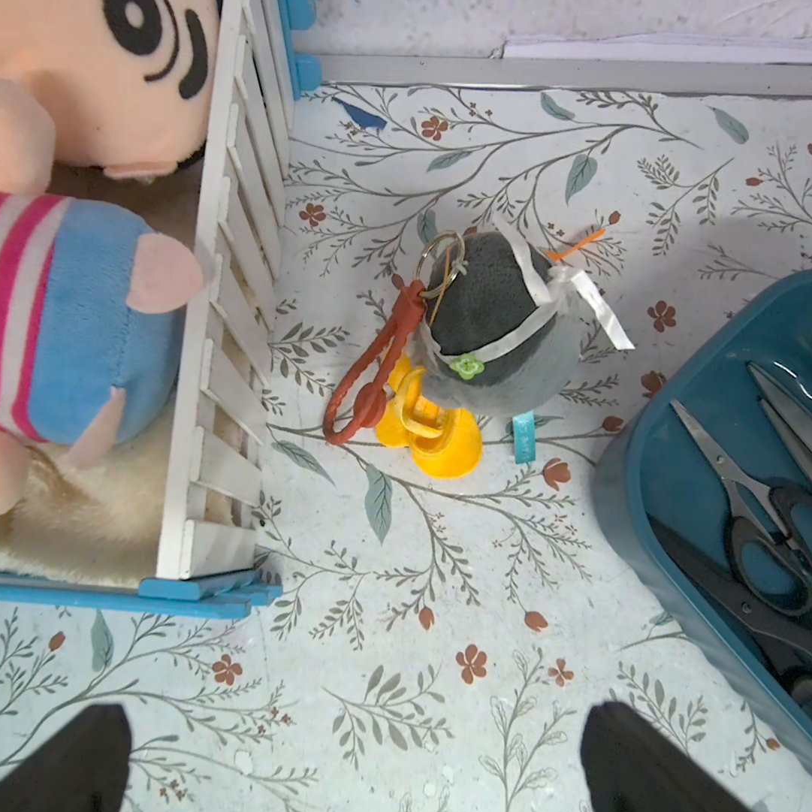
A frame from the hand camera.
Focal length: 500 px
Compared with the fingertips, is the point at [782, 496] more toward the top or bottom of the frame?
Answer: top
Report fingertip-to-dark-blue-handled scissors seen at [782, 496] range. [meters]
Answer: 0.267
